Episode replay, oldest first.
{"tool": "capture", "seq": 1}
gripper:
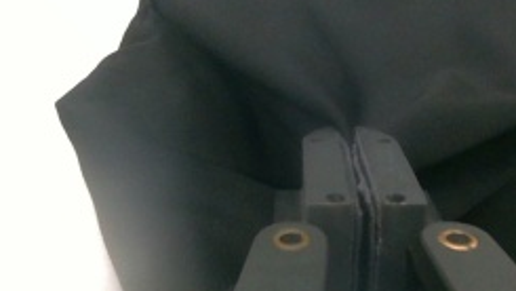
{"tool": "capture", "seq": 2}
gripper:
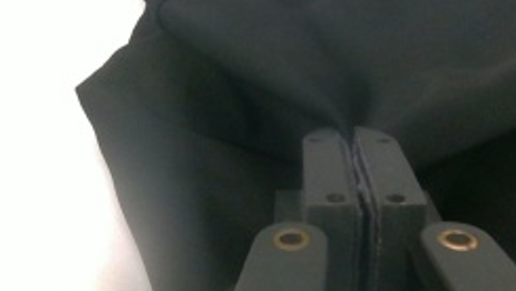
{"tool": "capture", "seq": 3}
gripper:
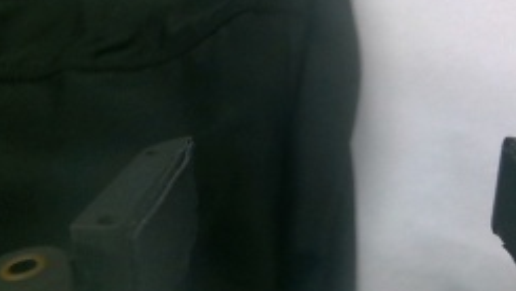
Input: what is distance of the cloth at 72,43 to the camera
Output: 18.1 cm.
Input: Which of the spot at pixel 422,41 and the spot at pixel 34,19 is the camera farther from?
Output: The spot at pixel 34,19.
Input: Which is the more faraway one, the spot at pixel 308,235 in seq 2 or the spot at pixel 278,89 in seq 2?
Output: The spot at pixel 278,89 in seq 2.
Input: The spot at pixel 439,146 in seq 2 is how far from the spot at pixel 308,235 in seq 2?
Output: 10.3 cm.
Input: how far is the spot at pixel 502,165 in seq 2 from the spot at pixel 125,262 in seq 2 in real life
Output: 14.1 cm.
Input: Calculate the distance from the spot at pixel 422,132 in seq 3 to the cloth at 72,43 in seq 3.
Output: 13.3 cm.
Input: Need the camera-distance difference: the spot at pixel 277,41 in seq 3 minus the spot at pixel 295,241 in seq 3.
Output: 3.9 cm.
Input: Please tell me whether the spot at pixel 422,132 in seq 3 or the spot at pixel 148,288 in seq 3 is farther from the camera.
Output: The spot at pixel 422,132 in seq 3.
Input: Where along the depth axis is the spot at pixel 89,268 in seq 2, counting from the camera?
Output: 16.5 cm.
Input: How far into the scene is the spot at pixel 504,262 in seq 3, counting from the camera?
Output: 11.8 cm.
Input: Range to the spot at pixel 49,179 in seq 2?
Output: 18.6 cm.
